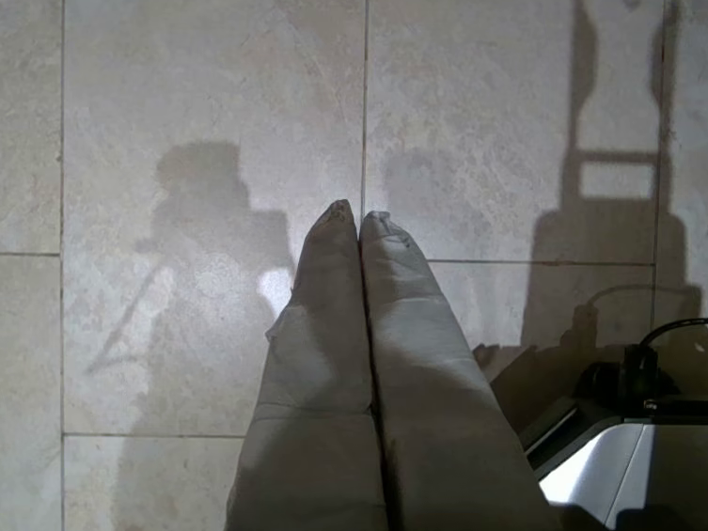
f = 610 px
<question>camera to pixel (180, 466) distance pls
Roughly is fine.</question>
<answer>65 cm.</answer>
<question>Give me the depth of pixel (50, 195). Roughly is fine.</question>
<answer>62 cm.</answer>
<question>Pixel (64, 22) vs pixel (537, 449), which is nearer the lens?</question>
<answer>Pixel (537, 449).</answer>
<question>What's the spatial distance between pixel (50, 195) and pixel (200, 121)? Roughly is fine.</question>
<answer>18 cm.</answer>
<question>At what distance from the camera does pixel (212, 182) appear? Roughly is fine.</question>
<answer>64 cm.</answer>
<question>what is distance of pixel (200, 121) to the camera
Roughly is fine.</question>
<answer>63 cm.</answer>
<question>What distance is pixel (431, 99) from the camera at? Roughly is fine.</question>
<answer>66 cm.</answer>
